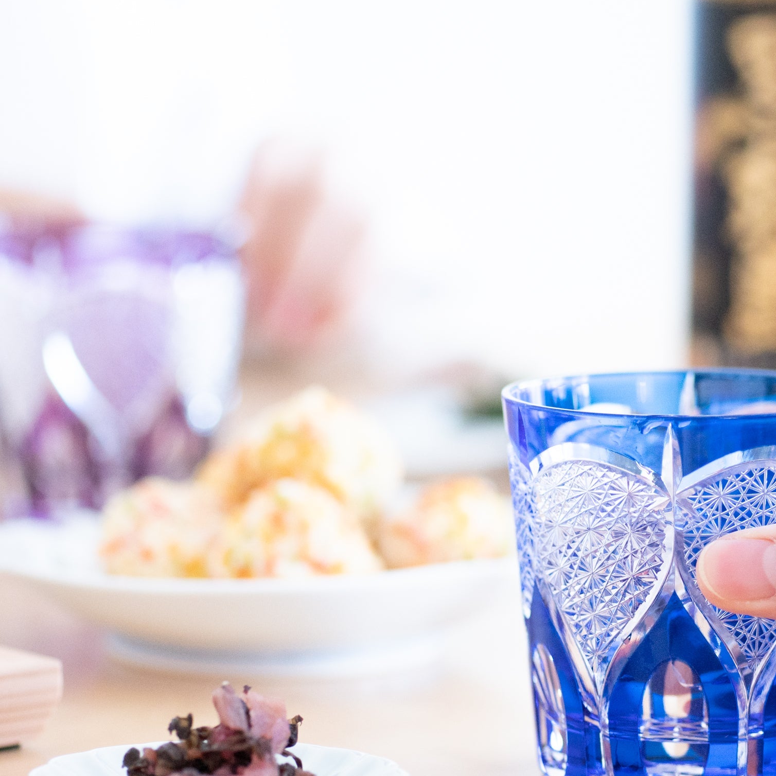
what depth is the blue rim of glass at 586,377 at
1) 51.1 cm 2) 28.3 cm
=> 1
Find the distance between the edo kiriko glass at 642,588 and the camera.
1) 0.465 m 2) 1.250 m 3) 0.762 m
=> 1
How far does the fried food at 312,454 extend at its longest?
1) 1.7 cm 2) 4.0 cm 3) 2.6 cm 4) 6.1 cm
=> 4
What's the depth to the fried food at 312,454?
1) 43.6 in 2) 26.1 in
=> 2
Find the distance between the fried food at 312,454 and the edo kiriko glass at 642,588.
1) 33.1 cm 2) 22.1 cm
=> 2
